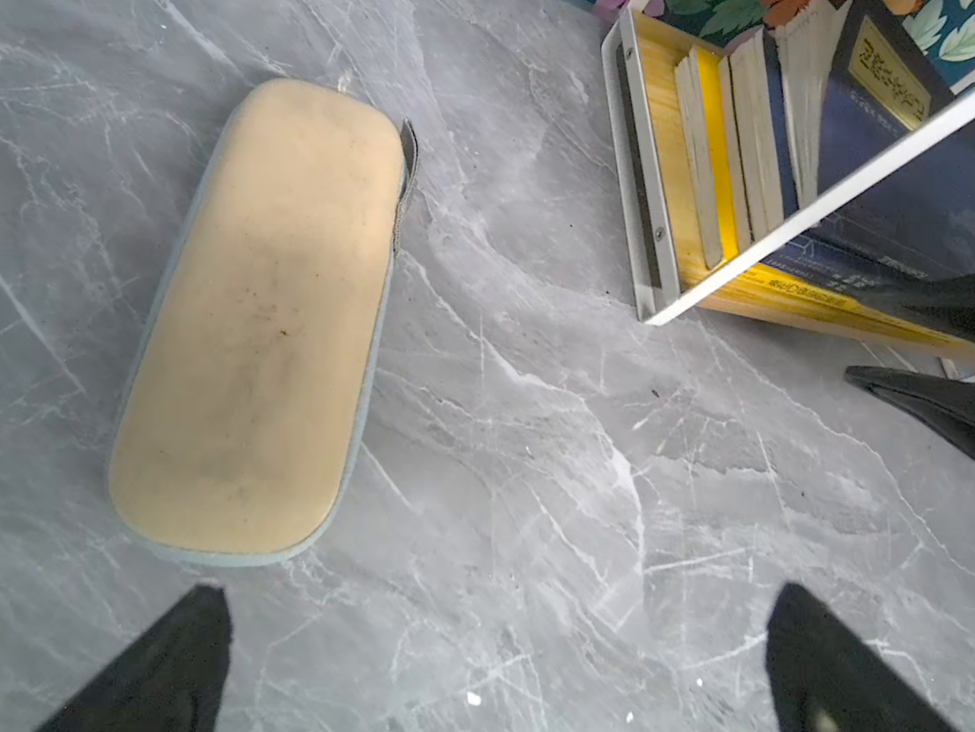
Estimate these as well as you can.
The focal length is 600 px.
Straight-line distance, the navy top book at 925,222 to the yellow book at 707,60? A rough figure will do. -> 156 mm
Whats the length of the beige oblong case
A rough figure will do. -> 170 mm
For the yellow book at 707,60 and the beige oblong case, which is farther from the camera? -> The yellow book
